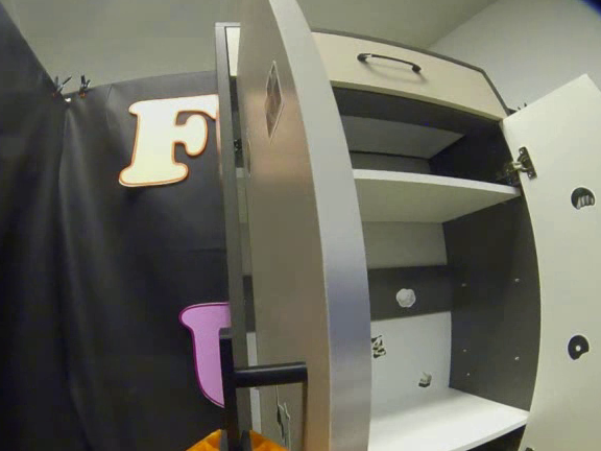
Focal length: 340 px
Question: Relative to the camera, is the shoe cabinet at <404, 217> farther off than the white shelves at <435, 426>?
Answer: yes

